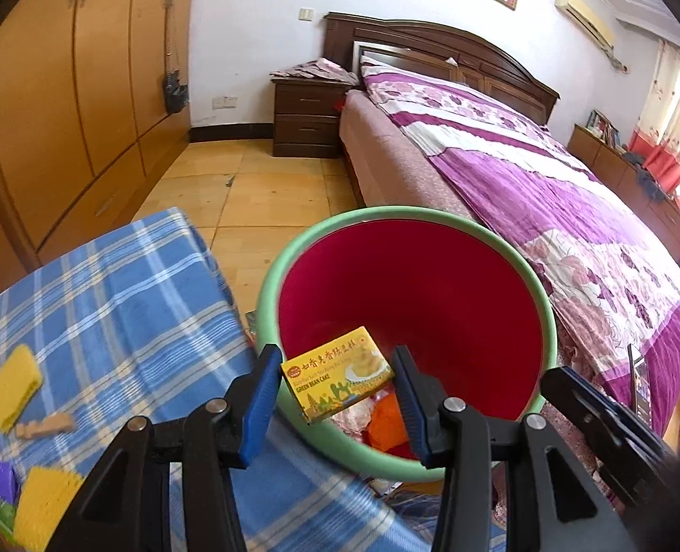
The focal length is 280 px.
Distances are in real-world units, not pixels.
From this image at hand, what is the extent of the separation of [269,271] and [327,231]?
0.235 ft

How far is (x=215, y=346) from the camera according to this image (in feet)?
0.605

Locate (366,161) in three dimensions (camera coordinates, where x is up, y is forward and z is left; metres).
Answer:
(0.460, 1.073, -0.105)

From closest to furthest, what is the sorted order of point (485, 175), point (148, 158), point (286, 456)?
point (286, 456), point (485, 175), point (148, 158)

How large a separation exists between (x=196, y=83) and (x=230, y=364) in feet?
6.835

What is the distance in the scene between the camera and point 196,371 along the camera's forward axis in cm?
16.8

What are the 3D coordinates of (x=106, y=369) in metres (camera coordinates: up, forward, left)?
(-0.069, 0.150, 0.176)

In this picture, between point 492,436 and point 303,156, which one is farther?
point 303,156

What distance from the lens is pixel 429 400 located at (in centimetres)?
7.9

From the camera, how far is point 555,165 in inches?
39.90

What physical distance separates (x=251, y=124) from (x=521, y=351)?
2082 millimetres

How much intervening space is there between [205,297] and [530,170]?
1.083 m

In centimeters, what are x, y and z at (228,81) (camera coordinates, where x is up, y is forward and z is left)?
(132.8, 148.1, 75.5)

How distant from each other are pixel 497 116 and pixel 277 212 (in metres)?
1.490

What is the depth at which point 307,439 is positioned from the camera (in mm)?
142

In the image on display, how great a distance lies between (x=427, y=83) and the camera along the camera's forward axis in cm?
137.7

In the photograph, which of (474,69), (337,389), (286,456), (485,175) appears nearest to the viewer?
(337,389)

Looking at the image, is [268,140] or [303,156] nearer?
[303,156]

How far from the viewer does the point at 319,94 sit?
1.386 m

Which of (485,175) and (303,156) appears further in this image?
(303,156)

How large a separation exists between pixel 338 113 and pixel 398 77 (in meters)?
0.432

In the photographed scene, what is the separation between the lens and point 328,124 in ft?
5.029

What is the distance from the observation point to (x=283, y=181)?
1446 millimetres
